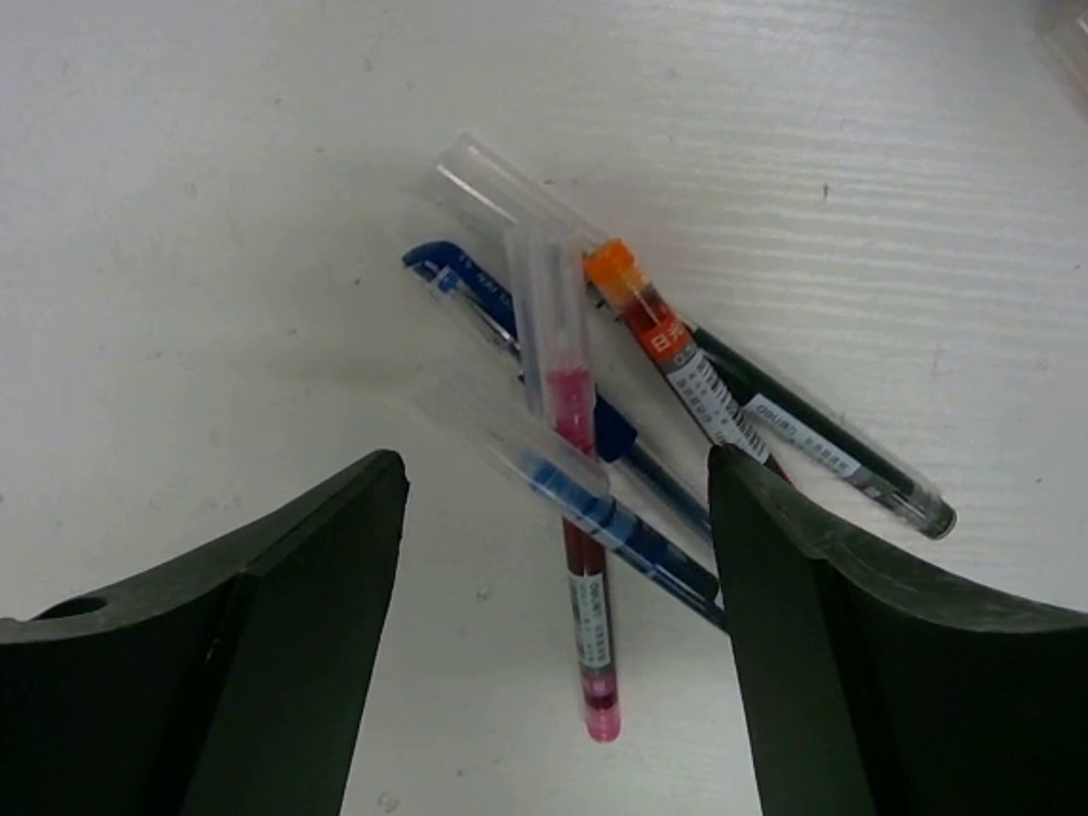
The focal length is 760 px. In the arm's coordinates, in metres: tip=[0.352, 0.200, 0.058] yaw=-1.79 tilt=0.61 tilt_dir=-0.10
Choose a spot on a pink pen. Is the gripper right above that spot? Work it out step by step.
Pink pen: pixel (546, 259)
Spot straight below the gripper: (561, 442)
Error right in the image ≈ -0.004 m
Error up in the image ≈ 0.037 m
Image right, in the arm's axes = (cos(yaw), sin(yaw)) = (cos(-1.79), sin(-1.79)) = (-0.217, -0.976)
Image up, in the arm's axes = (-sin(yaw), cos(yaw)) = (0.976, -0.217)
Move = error right × image right + error up × image up = -0.004 × (-0.217, -0.976) + 0.037 × (0.976, -0.217) = (0.037, -0.004) m
Target = tip + move = (0.352, 0.200) + (0.037, -0.004) = (0.389, 0.196) m
Length of the move = √(0.037² + (-0.004)²) = 0.037 m
Lined up (within 0.02 m)? 0.037 ≥ 0.02, so no
